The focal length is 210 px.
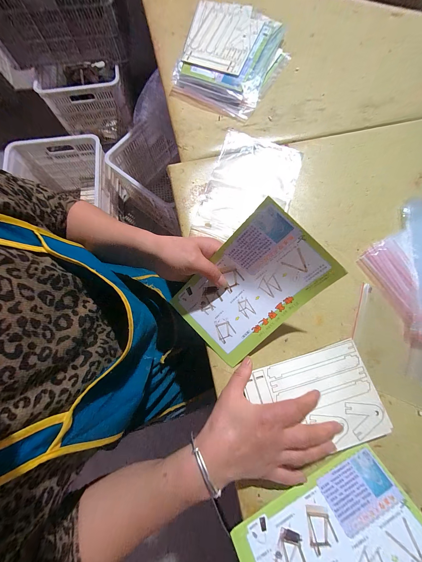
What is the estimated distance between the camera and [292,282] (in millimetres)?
289

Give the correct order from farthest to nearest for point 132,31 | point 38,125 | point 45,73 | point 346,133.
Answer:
point 38,125 > point 45,73 > point 132,31 > point 346,133

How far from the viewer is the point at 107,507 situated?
250 mm

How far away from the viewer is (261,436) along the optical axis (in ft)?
0.811

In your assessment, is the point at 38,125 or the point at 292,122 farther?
the point at 38,125

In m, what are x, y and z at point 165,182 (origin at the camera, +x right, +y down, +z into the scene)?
(-0.267, -0.580, 1.240)

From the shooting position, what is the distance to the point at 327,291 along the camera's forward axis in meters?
0.340

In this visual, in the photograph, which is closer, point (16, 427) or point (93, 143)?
point (16, 427)

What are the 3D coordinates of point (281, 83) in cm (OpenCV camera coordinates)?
(16.0, -44.7, 47.8)

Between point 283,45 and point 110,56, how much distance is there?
3.446 feet

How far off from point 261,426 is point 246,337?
0.361 feet

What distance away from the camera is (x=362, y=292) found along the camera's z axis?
355 mm

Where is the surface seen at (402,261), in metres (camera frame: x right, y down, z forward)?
(0.321, -0.032, 0.354)

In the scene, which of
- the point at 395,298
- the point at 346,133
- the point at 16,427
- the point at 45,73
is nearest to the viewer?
the point at 16,427

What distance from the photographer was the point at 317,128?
44.4cm

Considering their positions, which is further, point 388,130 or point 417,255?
point 388,130

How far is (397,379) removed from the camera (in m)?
0.320

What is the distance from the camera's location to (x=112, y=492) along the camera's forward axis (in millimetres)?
260

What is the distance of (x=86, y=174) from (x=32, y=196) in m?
1.084

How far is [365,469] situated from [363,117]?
628 mm

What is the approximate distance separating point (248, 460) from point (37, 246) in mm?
336

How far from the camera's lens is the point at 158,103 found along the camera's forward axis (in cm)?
103.4

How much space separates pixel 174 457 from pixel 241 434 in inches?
3.40
